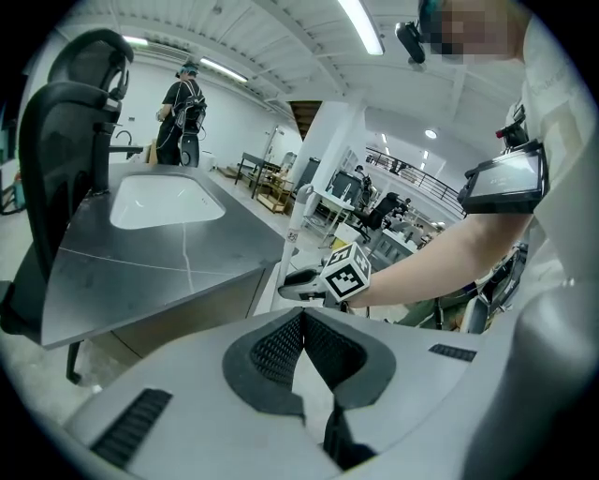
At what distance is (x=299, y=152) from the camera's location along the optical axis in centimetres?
273.8

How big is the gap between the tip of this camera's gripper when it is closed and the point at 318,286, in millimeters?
172

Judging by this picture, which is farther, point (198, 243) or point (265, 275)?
point (265, 275)

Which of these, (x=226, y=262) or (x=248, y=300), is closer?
(x=226, y=262)

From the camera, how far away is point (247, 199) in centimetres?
273.9

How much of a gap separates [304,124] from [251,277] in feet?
15.41

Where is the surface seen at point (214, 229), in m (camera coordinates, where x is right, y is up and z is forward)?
(-0.191, 0.019, 0.287)

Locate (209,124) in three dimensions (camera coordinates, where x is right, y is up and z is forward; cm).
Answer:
(-255.8, 318.9, 290.8)

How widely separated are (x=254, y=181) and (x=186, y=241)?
3.33 metres

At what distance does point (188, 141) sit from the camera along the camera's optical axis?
1121 millimetres

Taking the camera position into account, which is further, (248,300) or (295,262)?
(295,262)

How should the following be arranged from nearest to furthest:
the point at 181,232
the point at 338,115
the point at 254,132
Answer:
the point at 181,232 → the point at 338,115 → the point at 254,132

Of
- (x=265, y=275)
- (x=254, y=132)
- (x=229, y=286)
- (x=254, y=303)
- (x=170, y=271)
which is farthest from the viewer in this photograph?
(x=254, y=132)

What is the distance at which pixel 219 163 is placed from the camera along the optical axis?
386.1 cm

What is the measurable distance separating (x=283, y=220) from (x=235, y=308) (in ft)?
7.23

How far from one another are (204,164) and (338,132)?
3.58 m

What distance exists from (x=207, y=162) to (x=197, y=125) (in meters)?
2.77

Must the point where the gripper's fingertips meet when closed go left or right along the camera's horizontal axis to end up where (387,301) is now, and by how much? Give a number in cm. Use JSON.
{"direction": "right", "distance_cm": 14.9}

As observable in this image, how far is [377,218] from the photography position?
2.41m

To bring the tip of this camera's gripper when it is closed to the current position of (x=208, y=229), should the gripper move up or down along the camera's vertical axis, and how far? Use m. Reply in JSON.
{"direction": "up", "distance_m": 0.072}

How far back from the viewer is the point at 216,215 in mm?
352

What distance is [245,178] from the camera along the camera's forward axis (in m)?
3.72

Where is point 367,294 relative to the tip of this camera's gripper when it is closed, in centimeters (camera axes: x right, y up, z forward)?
(11.6, -5.2, 12.8)

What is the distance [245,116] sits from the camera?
11.302 ft

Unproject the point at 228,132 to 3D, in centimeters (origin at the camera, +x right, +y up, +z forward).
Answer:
(-218.1, 320.8, 344.8)

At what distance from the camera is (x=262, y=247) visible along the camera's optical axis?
1.020ft

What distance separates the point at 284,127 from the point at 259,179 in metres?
3.27
